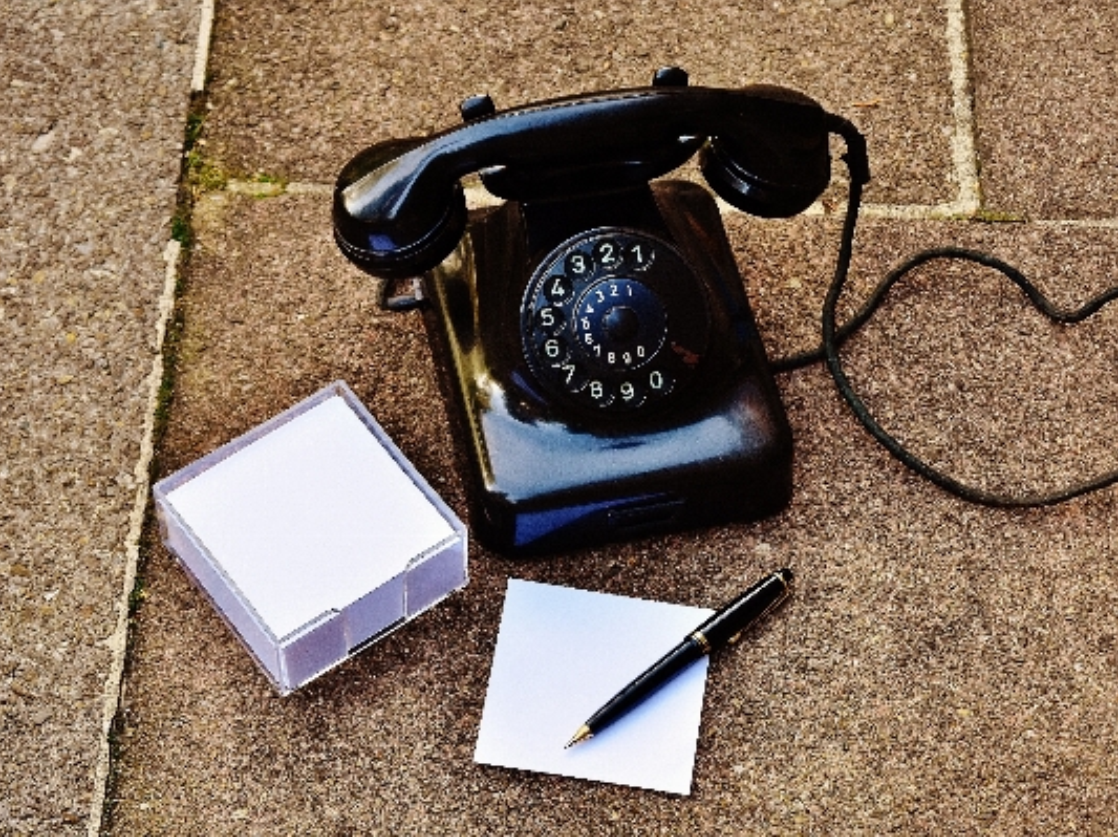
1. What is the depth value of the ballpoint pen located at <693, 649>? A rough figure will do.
That's 44 in.
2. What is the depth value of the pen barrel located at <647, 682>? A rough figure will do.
That's 44 in.
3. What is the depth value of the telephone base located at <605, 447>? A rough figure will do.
That's 44 in.
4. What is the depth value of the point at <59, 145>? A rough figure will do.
That's 50 in.
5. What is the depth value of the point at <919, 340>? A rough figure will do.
That's 48 in.
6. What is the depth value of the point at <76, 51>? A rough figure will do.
That's 51 in.
